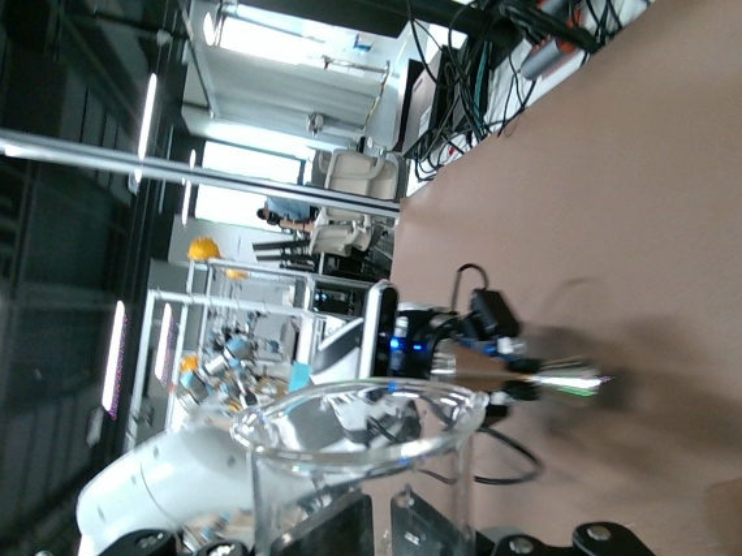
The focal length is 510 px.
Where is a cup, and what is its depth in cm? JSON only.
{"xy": [359, 462], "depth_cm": 9.0}
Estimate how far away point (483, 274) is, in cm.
76.0
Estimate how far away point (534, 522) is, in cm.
55.6
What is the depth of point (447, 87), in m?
0.989
